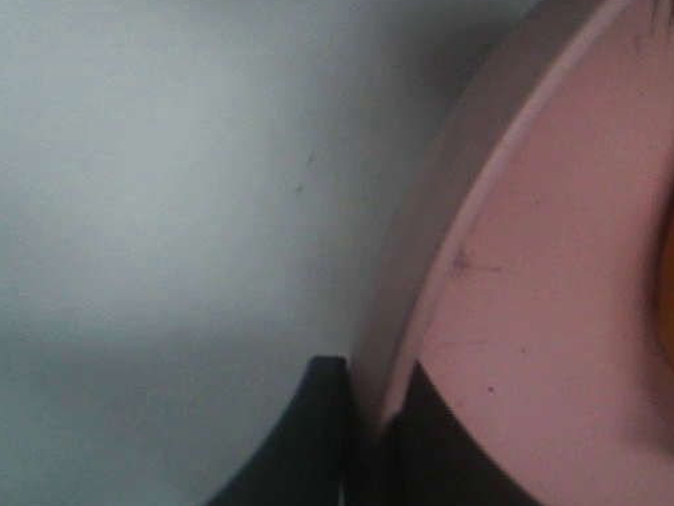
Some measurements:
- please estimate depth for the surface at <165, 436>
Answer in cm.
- Close to 20.4 cm.
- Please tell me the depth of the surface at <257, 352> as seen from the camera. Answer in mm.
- The camera is 212 mm from the surface at <257, 352>.
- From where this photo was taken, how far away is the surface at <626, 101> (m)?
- That's 0.110 m.
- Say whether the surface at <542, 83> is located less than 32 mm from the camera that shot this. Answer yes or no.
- no
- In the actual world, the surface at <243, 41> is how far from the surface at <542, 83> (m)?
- ~0.121 m
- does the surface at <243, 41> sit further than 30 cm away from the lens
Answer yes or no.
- no
